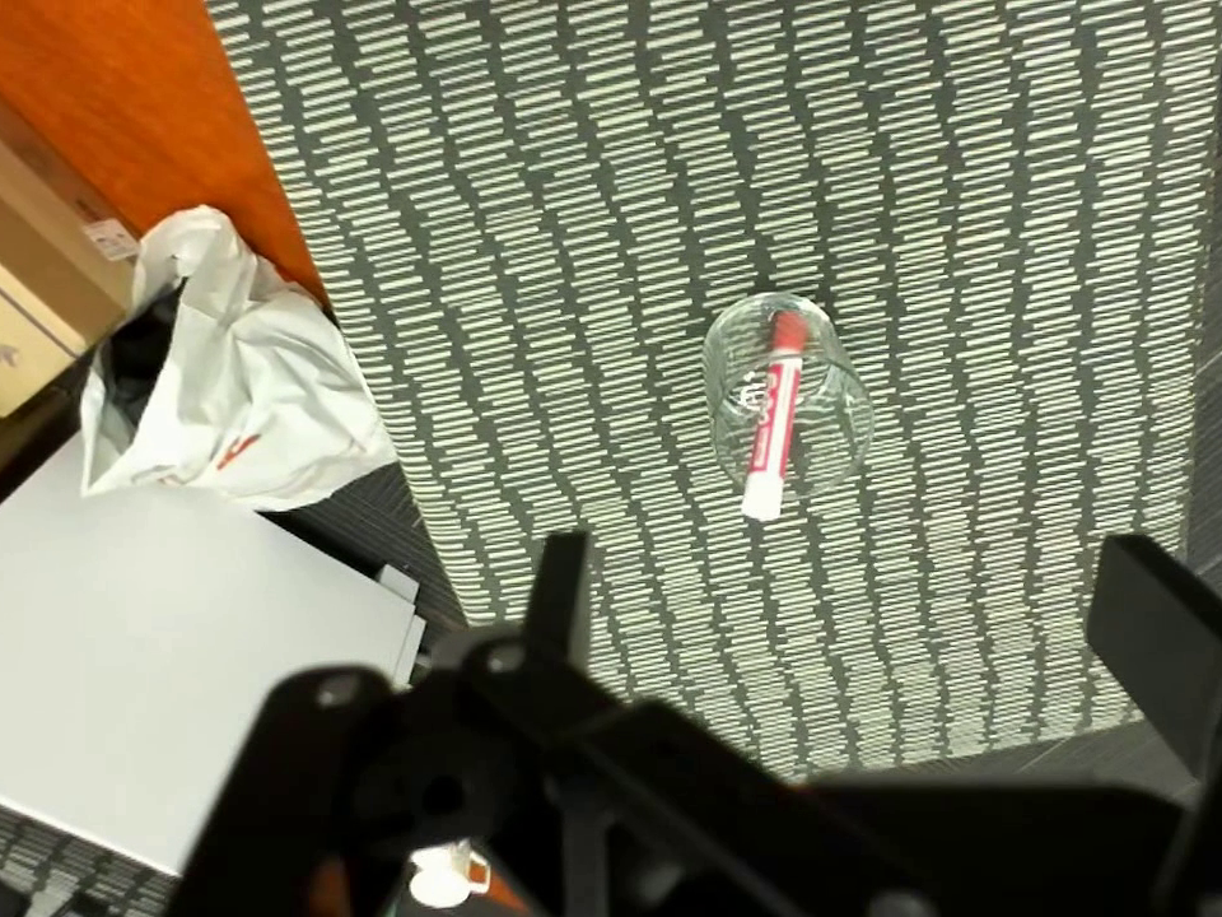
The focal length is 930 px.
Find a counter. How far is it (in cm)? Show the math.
Position in the image: (988, 256)
Edges: (373, 387), (1192, 387)
Size in pixels = 1192 - 373 = 819 px
Actual size ≈ 48.0 cm
Distance from the camera = focal length × actual size / size in pixels = 930 × 48.0 / 819 = 54.5 cm
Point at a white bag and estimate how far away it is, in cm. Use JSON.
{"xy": [261, 394], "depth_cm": 96.4}
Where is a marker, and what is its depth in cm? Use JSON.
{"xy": [777, 405], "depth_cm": 48.8}
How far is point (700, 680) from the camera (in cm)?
66.3
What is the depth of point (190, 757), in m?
0.884
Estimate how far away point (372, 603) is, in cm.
117.6
